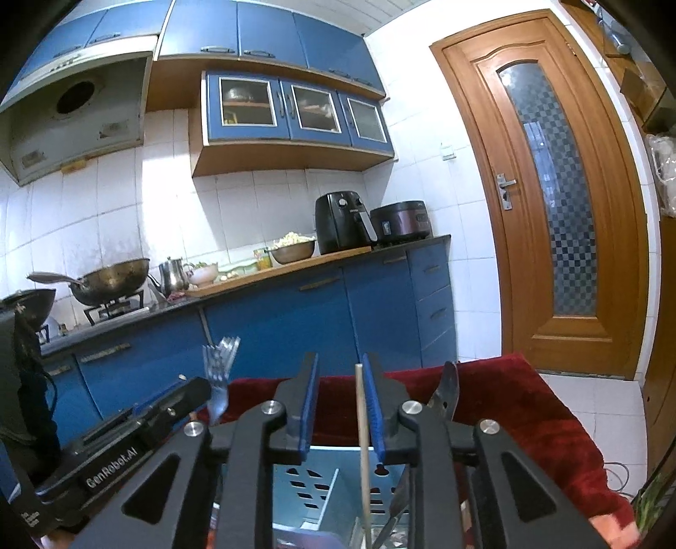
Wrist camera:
Can you tell how far the spot at pixel x=374, y=195 is from the camera? No need to be exact. Don't use digits.
one hundred sixty centimetres

Can you tell how far the spot at pixel x=284, y=234 is from the camera? No need to be exact. Don't use digits.
one hundred twenty-eight centimetres

Can you tell how far the spot at pixel x=345, y=88 is from the camera? No need to be exact. Don't use digits.
one hundred eleven centimetres

Can you tell how far the spot at pixel x=437, y=242 is from the camera? No need to be exact. Don't use digits.
one hundred twenty-five centimetres

